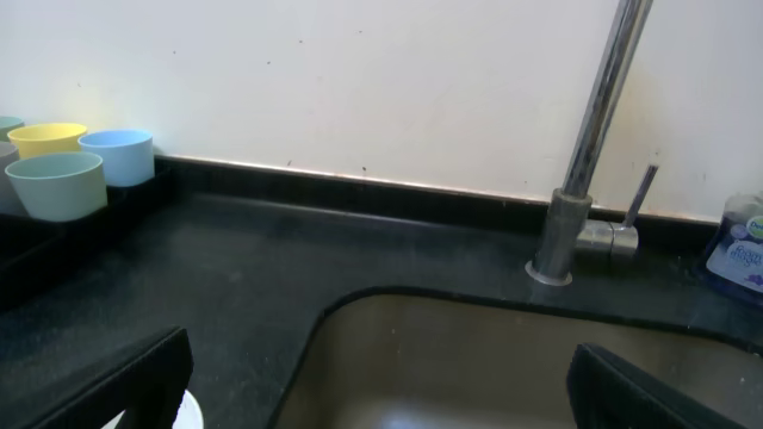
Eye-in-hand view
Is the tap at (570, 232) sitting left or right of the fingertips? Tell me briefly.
Confirmed: right.
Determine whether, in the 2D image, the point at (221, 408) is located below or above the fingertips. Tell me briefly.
The point at (221, 408) appears below the fingertips in the 2D image.
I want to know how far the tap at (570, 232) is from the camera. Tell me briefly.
About 38.3 cm from the camera.
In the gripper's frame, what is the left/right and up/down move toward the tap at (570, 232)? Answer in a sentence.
Go 18.3 cm to the right and 12.0 cm down.
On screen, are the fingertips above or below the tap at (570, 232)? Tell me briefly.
In the image, the fingertips are below the tap at (570, 232).
